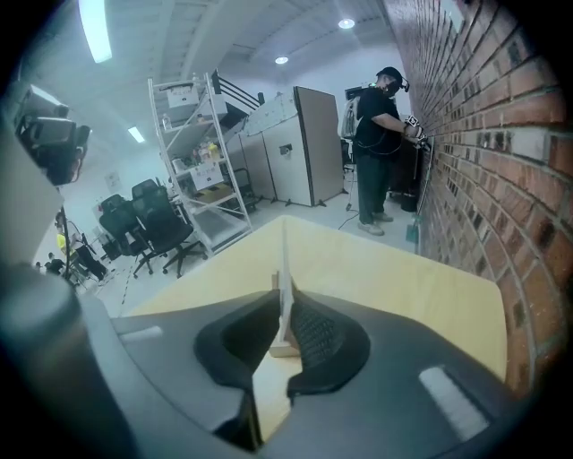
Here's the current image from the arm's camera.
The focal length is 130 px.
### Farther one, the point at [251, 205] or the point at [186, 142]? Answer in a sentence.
It's the point at [251, 205].

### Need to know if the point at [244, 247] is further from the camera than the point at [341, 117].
No.

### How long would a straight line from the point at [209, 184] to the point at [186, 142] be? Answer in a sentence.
It's about 0.79 meters.

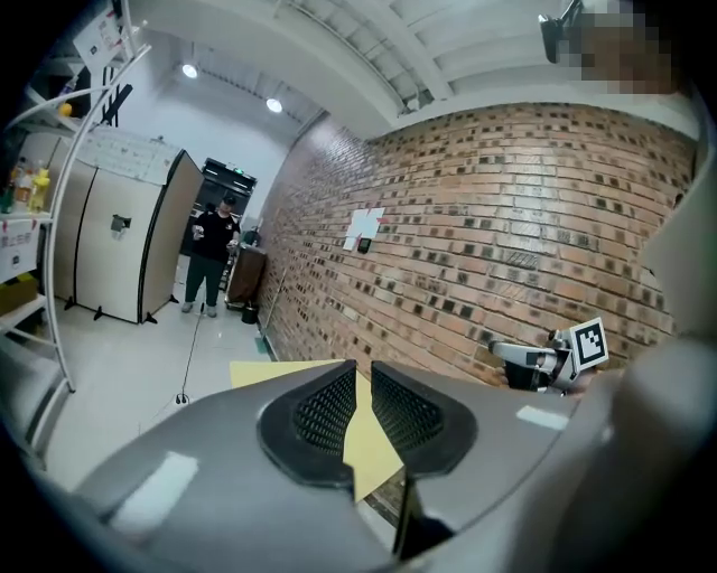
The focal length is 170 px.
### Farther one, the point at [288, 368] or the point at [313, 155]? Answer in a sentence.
It's the point at [313, 155].

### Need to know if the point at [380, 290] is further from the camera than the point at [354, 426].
Yes.

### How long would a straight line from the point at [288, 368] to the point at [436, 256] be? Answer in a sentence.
It's about 0.83 meters.

